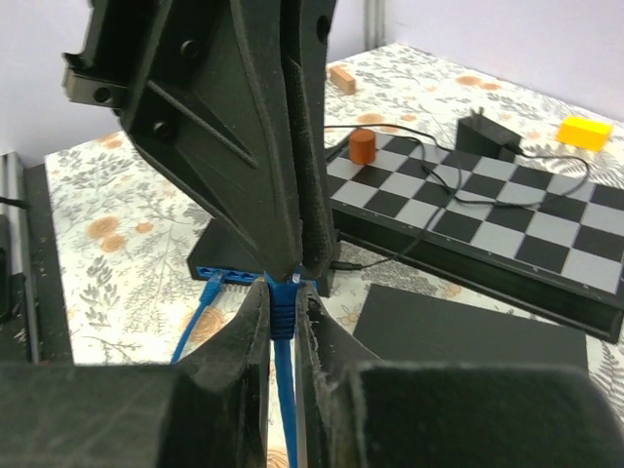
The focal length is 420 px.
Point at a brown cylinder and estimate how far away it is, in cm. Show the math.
Position in the image: (363, 145)
Endpoints: (362, 128), (362, 165)
Size in pixels = 165 - 128 = 37 px
Physical size ≈ 4.1 cm
Depth = focal length · physical size / size in pixels = 420 · 4.1 / 37 = 46.5 cm
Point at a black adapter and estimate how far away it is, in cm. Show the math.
Position in the image: (488, 136)
Endpoints: (457, 128), (520, 141)
Size in pixels = √((520 - 457)² + (141 - 128)²) = 64 px
Physical size ≈ 7.2 cm
Depth = focal length · physical size / size in pixels = 420 · 7.2 / 64 = 47.2 cm
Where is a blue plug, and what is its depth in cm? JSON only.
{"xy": [283, 314], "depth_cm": 10.9}
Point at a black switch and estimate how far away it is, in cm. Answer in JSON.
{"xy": [225, 255], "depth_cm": 40.8}
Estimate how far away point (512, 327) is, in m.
0.31
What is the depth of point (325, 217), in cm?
13.4
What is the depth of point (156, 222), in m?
0.50
